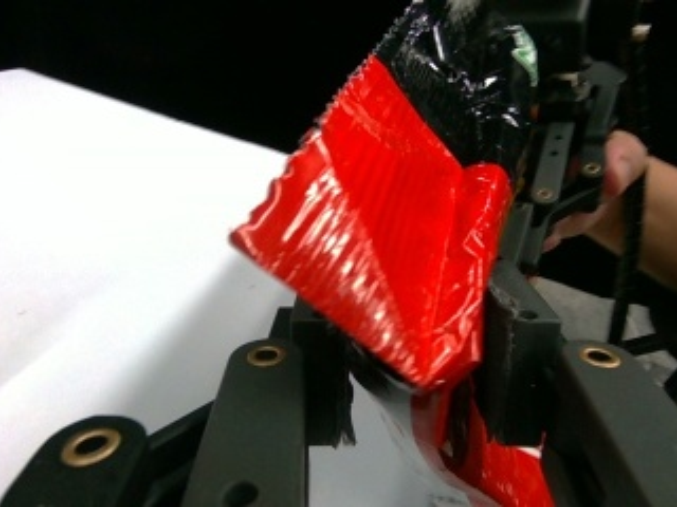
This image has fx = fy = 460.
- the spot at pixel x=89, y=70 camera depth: 134.2 centimetres
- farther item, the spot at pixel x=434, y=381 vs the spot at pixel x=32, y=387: the spot at pixel x=32, y=387
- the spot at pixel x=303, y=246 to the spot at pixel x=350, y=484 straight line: 15.4 centimetres
